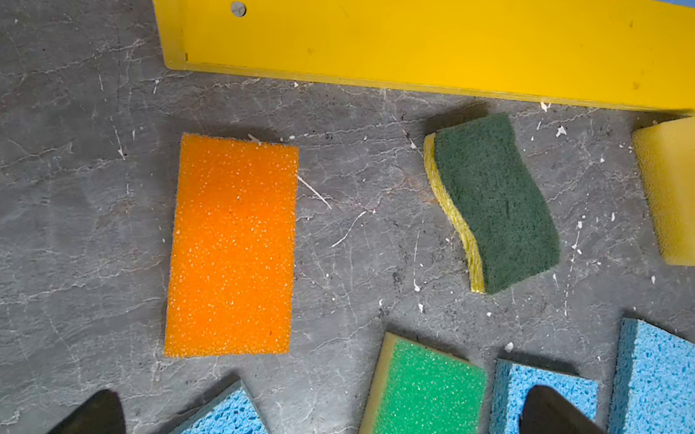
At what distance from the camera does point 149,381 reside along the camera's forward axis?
9.09 inches

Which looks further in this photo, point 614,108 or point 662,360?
point 614,108

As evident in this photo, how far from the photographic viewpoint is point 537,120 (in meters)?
0.34

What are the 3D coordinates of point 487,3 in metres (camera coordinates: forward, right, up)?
(0.315, 0.108, 0.156)

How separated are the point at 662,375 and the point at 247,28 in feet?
1.27

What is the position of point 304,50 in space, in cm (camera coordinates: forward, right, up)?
(26.2, -2.9, 10.4)

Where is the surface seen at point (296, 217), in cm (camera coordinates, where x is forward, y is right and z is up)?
(26.4, -3.3, 0.1)

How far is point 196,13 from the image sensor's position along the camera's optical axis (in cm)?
23.9

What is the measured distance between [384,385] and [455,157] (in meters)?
0.14

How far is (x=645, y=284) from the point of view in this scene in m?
0.36

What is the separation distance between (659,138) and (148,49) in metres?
0.40

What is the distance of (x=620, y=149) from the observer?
365 millimetres

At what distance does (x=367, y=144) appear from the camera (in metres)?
0.28

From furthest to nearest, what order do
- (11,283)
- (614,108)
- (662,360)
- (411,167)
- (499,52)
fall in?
(614,108), (662,360), (499,52), (411,167), (11,283)

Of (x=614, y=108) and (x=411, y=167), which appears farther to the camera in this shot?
(x=614, y=108)

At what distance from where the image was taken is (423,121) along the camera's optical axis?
11.86 inches

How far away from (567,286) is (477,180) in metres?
0.12

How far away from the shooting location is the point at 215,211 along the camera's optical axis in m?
0.23

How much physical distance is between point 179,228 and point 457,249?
191mm

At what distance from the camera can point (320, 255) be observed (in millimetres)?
268

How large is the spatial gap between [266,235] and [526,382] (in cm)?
20.2

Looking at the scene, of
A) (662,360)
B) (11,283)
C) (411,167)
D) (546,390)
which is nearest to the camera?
(546,390)

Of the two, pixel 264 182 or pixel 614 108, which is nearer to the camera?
pixel 264 182
